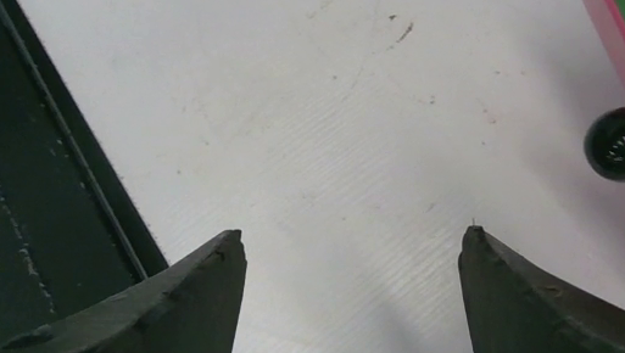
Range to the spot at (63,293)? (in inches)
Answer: Roughly 15.6 inches.
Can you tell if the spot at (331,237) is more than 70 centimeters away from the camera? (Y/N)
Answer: N
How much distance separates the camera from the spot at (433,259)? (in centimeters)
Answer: Looks like 32.6 centimeters.
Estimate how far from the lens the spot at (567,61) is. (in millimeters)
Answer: About 331 millimeters.
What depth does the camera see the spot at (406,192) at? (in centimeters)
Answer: I'd estimate 34.1 centimeters.
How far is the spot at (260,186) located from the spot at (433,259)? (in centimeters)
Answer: It comes to 12.9 centimeters.
